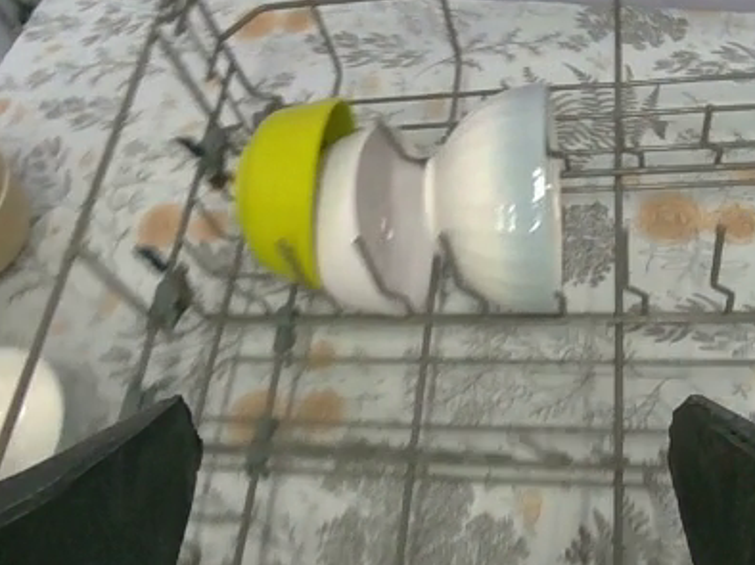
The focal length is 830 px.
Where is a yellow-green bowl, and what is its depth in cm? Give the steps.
Position in the image: (276, 171)
Edge pixels: (269, 268), (305, 103)
Span in the image = √((305 − 269)² + (268 − 103)²) = 169 px
Real span ≈ 9.2 cm
Distance = focal length × real span ÷ span in the image = 830 × 9.2 ÷ 169 = 45.2 cm
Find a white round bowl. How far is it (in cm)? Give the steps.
Position in the image: (491, 171)
Edge pixels: (490, 101), (496, 304)
Span in the image = √((496 − 490)² + (304 − 101)²) = 203 px
Real span ≈ 10.1 cm
Distance = focal length × real span ÷ span in the image = 830 × 10.1 ÷ 203 = 41.3 cm
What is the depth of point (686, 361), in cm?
47.7
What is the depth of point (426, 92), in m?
0.61
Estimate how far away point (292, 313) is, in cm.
54.4
